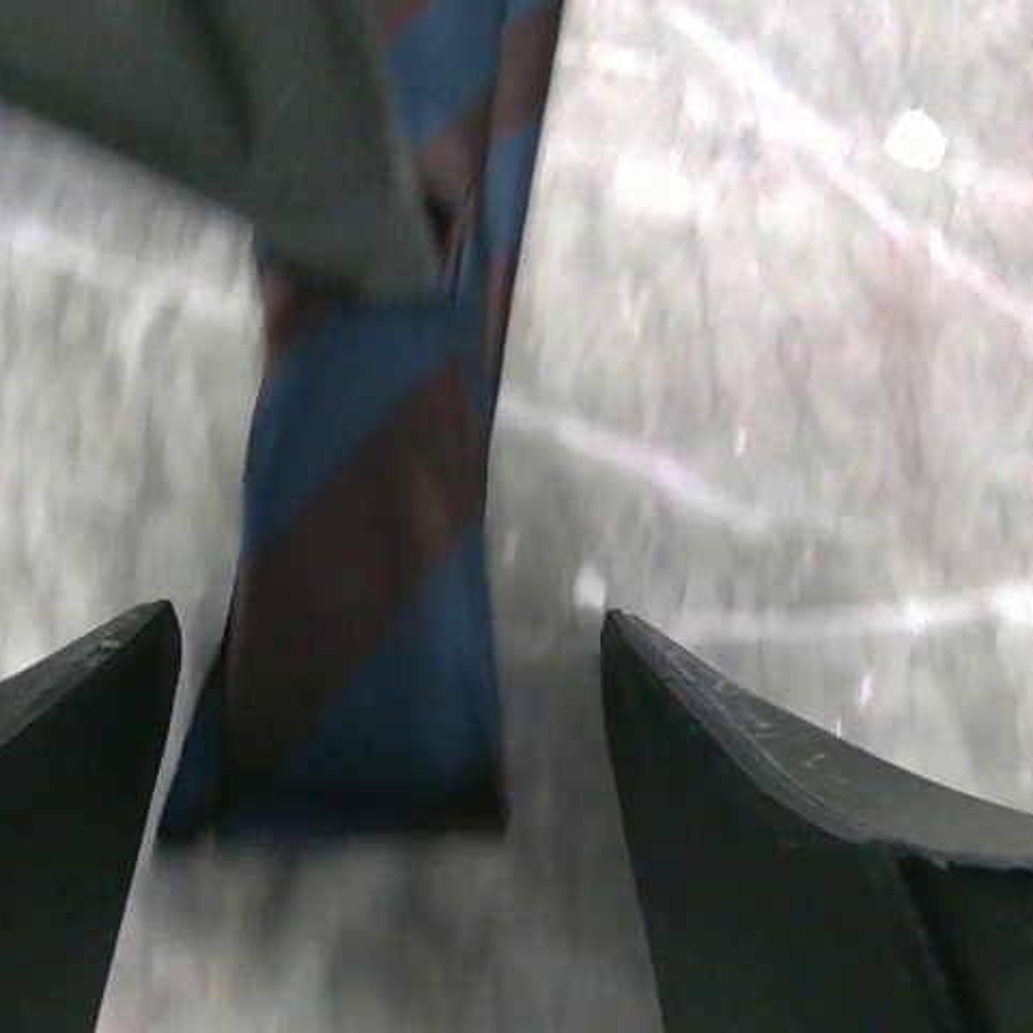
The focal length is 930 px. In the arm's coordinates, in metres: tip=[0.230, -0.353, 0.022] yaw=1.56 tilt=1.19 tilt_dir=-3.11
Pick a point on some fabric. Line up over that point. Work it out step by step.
Fabric: at (343, 737)
Going straight down, the gripper lands at: (395, 640)
Error right in the picture ≈ -0.005 m
Error up in the picture ≈ -0.017 m
Picture right, in the arm's axes = (cos(yaw), sin(yaw)) = (cos(1.56), sin(1.56)) = (0.011, 1.000)
Picture up, in the arm's axes = (-sin(yaw), cos(yaw)) = (-1.000, 0.011)
Move = error right · picture right + error up · picture up = -0.005 · (0.011, 1.000) + (-0.017) · (-1.000, 0.011) = (0.017, -0.005) m
Goal = tip + move = (0.230, -0.353) + (0.017, -0.005) = (0.247, -0.358) m
Distance to move = √(0.017² + (-0.005)²) = 0.018 m
Lined up before the move (within 0.02 m)? 0.018 < 0.02, so yes
